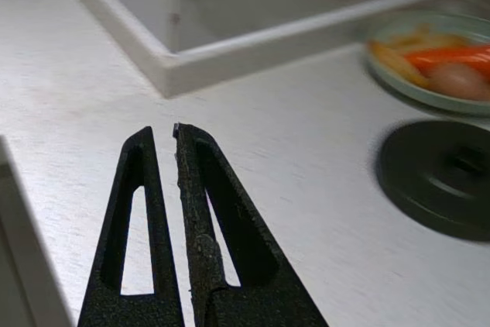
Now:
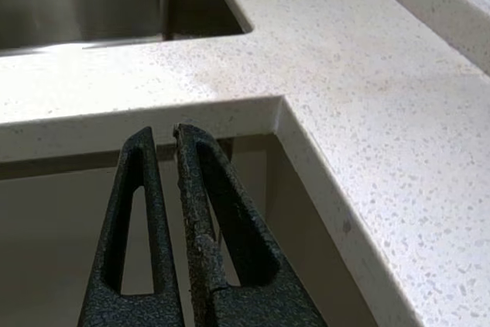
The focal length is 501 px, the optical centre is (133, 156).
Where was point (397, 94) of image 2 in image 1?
[88, 119]
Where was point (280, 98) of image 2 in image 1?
[1, 136]
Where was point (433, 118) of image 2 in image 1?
[109, 134]
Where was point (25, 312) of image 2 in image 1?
out of view
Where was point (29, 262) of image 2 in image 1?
out of view
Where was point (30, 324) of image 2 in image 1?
out of view
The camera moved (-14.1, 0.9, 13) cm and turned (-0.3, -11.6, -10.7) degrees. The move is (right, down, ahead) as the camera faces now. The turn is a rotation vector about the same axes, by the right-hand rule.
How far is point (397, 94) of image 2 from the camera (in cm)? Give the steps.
Same point in image 1: (88, 119)
Lens distortion: small
With the camera's turn undone = (88, 119) rotated by (0.3, 11.6, 10.7) degrees = (197, 118)
Parallax in x = 197 - 397 = -200 px
Pixels from centre = 197 - 133 = 64 px
Depth = (focal length * move right - pixels from centre * move ahead) / parallax = (501 * (-14.1) - 64 * 13) / (-200) = (-7064.1 - 832) / (-200) = -7896.1 / (-200) = 39.5 cm
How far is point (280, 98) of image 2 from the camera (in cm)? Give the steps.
Same point in image 1: (1, 136)
Lens distortion: small
With the camera's turn undone = (1, 136) rotated by (0.3, 11.6, 10.7) degrees = (111, 120)
Parallax in x = 111 - 280 = -169 px
Pixels from centre = 111 - 133 = -22 px
Depth = (focal length * move right - pixels from centre * move ahead) / parallax = (501 * (-14.1) - (-22) * 13) / (-169) = (-7064.1 - (-286)) / (-169) = -6778.1 / (-169) = 40.1 cm
